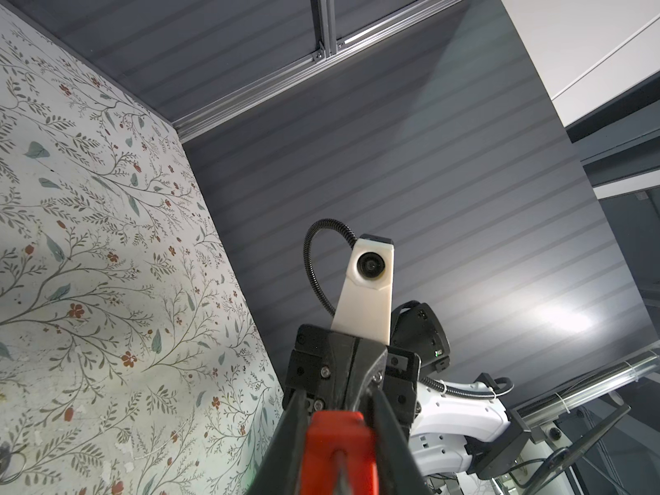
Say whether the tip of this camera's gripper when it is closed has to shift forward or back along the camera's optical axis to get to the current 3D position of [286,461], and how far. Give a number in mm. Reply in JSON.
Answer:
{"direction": "back", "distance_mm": 30}

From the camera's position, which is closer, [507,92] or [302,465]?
[302,465]

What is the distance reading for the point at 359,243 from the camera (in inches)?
8.39

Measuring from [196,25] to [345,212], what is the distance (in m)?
0.482

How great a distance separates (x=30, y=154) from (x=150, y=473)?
352 millimetres

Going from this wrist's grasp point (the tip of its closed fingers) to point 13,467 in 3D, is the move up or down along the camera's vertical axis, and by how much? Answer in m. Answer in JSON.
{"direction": "down", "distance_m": 0.098}

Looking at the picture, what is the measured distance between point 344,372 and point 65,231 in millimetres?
353

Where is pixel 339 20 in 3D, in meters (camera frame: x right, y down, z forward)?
(0.023, -0.514, 0.674)

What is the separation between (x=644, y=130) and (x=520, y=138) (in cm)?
227.3

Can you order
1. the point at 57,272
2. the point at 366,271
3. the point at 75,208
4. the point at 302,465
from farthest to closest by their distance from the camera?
the point at 75,208
the point at 57,272
the point at 366,271
the point at 302,465

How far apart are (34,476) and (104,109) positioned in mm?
486

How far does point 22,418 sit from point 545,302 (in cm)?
93.9

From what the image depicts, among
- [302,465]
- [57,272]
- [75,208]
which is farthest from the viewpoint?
[75,208]

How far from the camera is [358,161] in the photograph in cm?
75.3

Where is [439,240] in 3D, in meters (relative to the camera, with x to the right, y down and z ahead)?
(0.292, -0.016, 0.733)

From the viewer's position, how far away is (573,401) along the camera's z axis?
680 millimetres

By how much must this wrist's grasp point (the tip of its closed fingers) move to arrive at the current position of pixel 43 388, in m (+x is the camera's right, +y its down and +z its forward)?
(-0.245, 0.061, 0.147)

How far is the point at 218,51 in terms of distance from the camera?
61.6cm

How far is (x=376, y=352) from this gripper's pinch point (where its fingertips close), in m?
0.105

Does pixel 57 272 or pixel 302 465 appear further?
pixel 57 272

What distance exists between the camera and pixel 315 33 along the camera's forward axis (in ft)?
2.238

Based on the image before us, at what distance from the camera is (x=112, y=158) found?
1.458 feet

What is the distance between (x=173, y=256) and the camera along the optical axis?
0.490 m

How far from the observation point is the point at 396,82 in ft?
2.461

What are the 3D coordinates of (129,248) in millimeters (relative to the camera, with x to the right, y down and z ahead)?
(-283, 2, 399)

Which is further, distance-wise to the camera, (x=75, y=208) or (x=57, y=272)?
(x=75, y=208)

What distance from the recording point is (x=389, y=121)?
2.458 ft
